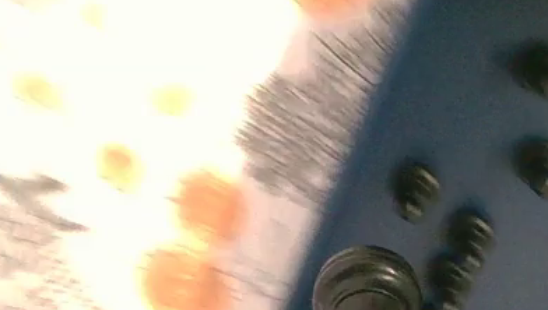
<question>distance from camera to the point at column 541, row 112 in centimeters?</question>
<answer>18 centimetres.</answer>
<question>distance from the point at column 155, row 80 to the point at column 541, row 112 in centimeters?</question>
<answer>14 centimetres.</answer>
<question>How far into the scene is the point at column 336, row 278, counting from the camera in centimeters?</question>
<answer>11 centimetres.</answer>
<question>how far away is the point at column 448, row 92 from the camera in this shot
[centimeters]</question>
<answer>19 centimetres.</answer>
